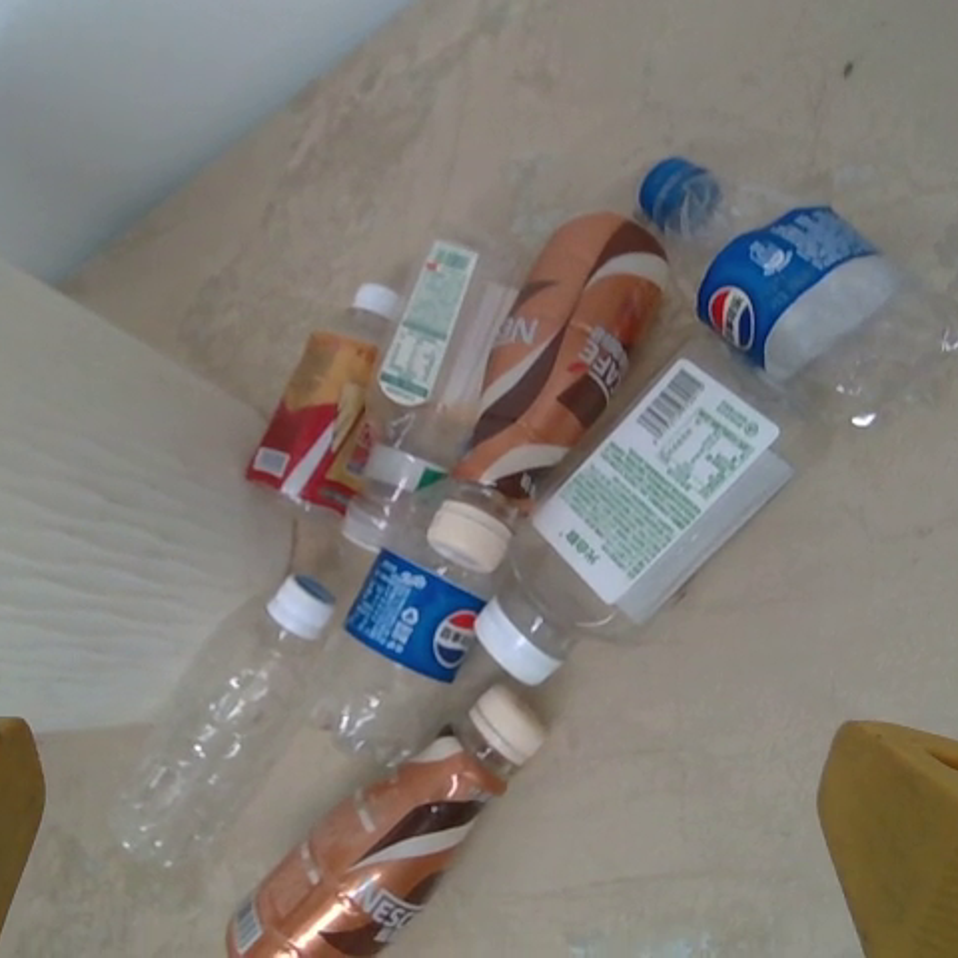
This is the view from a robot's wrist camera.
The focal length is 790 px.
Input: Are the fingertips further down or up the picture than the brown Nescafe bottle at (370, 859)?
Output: up
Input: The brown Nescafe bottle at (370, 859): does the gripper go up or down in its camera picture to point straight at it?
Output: down
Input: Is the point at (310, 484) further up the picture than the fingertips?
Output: yes
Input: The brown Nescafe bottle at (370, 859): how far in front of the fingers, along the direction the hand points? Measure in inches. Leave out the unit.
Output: 5.8
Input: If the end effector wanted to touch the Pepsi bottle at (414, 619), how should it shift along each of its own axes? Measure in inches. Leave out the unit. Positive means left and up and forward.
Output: [+0.3, -5.4, +8.2]
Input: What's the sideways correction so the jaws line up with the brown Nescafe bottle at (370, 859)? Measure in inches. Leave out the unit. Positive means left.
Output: +1.0
